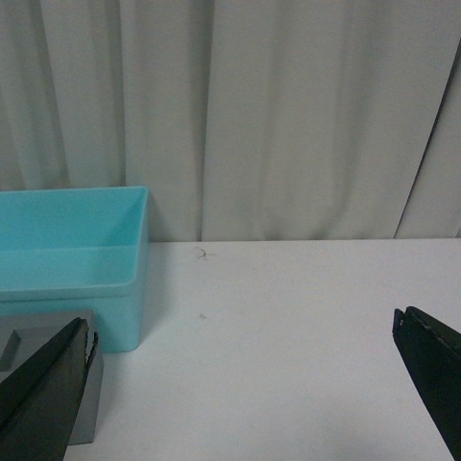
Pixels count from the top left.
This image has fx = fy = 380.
Operator: Tell the distance of the fingers tips to the matte gray square-recessed cube at [17, 335]. [metres] No need to be exact. Number only.
Robot: 0.32
